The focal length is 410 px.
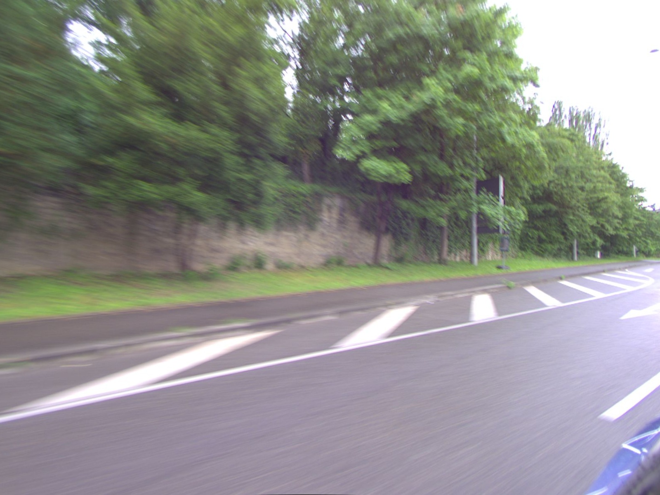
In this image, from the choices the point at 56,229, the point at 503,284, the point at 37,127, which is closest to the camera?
the point at 37,127

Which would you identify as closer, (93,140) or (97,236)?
(93,140)

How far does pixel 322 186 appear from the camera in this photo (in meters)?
19.2

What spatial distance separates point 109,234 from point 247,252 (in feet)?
17.0

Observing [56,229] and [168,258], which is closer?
[56,229]

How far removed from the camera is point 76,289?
9345 millimetres

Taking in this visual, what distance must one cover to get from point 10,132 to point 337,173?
53.4 ft

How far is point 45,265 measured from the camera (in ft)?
36.3

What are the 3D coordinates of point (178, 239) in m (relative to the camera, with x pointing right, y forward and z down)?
(-5.24, 13.88, -0.27)

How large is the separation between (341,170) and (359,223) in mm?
3554

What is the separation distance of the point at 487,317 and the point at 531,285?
349 inches

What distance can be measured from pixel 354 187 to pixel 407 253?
4.85m

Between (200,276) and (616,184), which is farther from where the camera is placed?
(616,184)

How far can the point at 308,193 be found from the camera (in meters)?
18.2

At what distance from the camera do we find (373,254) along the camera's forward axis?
21956 millimetres

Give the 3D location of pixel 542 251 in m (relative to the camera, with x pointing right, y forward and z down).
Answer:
(19.21, 38.30, 0.30)

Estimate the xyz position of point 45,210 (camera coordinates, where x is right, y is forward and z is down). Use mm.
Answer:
(-7966, 11039, -1004)

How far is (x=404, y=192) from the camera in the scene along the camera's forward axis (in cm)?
2625

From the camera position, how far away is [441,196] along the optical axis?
2397 centimetres

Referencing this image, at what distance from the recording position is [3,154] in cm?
903

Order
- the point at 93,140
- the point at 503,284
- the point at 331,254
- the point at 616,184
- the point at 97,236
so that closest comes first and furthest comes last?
the point at 93,140, the point at 97,236, the point at 503,284, the point at 331,254, the point at 616,184

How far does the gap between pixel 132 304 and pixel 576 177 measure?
132 feet

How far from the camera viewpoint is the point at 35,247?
10864 millimetres
